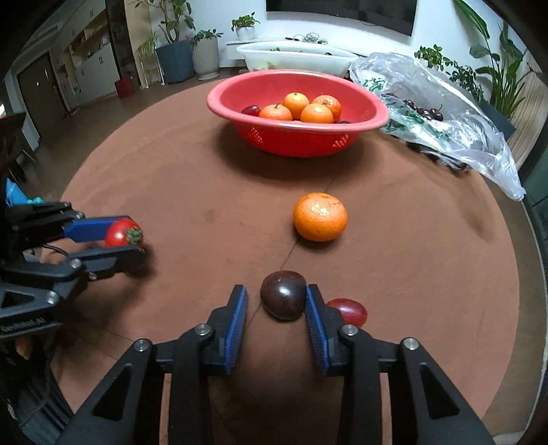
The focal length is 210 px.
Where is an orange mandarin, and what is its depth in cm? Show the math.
Position in the image: (319, 216)
Edges: (293, 217), (347, 217)
Apparent size = 347 - 293 = 54 px
Physical size ≈ 3.5 cm
Depth = focal length * physical size / apparent size = 210 * 3.5 / 54 = 13.6 cm
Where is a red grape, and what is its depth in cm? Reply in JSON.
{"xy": [348, 310], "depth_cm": 10.9}
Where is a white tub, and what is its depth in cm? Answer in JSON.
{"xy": [295, 56], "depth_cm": 21.8}
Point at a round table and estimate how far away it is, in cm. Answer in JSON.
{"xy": [192, 178], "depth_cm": 18.5}
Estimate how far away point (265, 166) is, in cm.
19.1
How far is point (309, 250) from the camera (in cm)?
14.5
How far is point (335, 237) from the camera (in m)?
0.132
